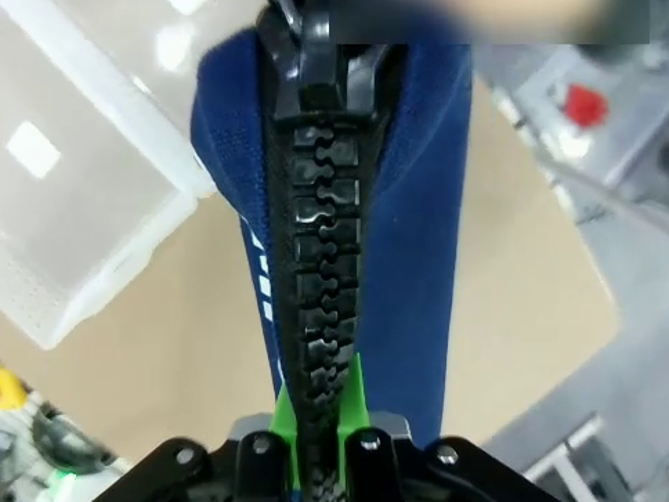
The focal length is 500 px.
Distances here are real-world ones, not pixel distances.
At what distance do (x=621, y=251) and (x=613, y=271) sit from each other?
82mm

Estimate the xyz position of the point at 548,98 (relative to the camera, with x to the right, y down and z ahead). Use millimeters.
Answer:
(631, -443, 1340)

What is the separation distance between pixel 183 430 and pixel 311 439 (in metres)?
0.500

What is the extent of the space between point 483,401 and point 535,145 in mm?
1010

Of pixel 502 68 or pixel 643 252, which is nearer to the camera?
pixel 502 68

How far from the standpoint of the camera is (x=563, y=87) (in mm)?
1332

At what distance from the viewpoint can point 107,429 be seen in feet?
1.763

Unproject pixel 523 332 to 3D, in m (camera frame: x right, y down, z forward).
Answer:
(0.224, 0.097, 0.563)

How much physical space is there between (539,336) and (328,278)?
544 millimetres

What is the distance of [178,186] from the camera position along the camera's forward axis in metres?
0.374

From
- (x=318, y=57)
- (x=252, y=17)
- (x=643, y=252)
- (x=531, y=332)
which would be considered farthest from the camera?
(x=643, y=252)

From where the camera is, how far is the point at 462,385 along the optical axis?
577 millimetres

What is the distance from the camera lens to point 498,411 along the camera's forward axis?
1.986ft

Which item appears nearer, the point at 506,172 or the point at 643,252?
the point at 506,172

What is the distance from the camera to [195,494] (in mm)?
95

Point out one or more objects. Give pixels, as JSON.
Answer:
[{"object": "pouch", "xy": [419, 237]}]

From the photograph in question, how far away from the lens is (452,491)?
3.61 inches

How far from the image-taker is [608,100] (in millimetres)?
1363
